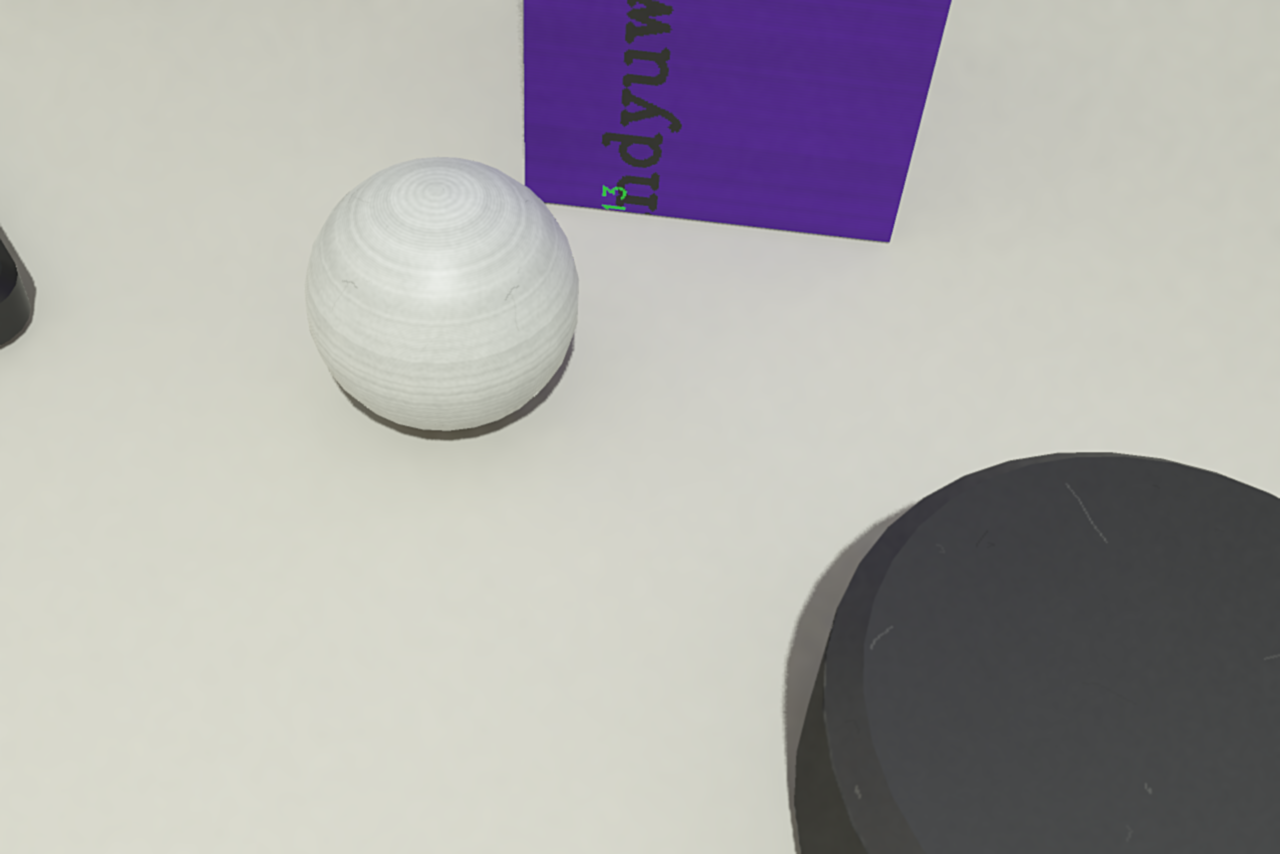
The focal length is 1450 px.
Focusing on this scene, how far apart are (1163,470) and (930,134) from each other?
119 mm

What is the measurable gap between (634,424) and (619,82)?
6.0cm

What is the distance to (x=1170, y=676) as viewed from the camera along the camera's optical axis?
0.579 feet

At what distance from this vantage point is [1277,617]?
0.600 ft

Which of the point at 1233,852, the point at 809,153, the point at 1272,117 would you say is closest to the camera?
the point at 1233,852

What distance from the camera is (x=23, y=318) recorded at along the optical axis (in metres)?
0.246

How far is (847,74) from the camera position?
0.246m

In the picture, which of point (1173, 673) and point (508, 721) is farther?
point (508, 721)

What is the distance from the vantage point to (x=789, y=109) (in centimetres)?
25.3

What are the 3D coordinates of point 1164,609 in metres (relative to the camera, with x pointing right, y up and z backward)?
(0.066, -0.023, -0.183)

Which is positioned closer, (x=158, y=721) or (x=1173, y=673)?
(x=1173, y=673)

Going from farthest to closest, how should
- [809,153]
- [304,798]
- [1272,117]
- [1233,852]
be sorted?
1. [1272,117]
2. [809,153]
3. [304,798]
4. [1233,852]

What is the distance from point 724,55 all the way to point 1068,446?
0.288 feet

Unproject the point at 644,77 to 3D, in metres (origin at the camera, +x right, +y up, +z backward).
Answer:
(0.001, 0.060, -0.251)

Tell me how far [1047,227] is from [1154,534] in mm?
105

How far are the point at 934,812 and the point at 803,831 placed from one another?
3.0 centimetres

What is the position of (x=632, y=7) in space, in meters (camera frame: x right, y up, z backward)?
(-0.001, 0.069, -0.241)

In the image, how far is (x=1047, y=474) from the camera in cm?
19.6

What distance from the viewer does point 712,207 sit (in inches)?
10.70

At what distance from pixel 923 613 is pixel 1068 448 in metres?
0.077

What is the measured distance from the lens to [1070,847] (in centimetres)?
16.2

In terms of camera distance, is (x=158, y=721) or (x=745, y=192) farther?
(x=745, y=192)

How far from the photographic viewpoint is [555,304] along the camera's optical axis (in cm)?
21.9
